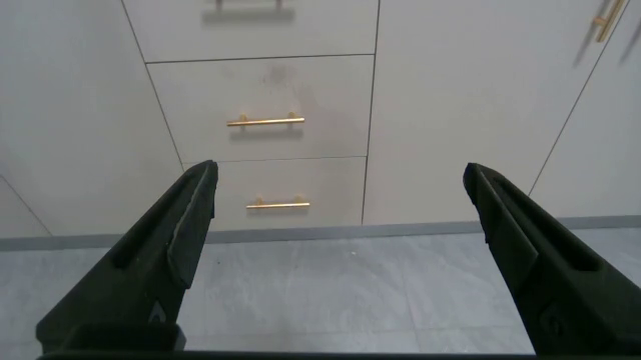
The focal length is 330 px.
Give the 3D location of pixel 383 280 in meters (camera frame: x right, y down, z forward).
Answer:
(0.171, 0.267, 0.869)

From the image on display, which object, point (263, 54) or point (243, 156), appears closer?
point (263, 54)

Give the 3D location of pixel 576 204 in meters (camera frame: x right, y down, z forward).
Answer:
(0.711, 0.067, 0.896)

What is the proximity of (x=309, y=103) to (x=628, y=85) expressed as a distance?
0.633m

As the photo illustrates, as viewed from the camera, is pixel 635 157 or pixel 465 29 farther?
pixel 635 157

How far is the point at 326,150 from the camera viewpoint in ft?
2.354

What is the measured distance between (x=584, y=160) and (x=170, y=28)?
93.3 cm

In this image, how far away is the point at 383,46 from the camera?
1.875ft

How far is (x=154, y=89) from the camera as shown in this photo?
60.6 cm

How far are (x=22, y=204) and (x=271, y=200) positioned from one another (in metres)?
0.632

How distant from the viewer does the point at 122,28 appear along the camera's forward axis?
0.532 m

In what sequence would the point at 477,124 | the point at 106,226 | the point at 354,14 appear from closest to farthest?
the point at 354,14 → the point at 477,124 → the point at 106,226

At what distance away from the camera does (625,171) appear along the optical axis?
0.807 m

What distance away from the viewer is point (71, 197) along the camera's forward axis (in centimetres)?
80.7

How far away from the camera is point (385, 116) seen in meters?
0.666

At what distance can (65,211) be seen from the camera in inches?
33.25

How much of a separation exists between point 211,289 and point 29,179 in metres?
0.505

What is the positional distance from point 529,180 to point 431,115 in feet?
1.163

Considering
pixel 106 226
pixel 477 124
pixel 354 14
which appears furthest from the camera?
pixel 106 226

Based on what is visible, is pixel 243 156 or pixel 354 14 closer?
pixel 354 14

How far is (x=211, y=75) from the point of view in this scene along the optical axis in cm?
59.1

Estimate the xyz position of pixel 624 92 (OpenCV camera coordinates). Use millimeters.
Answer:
(616, -178, 654)

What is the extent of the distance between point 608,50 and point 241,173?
75.8cm
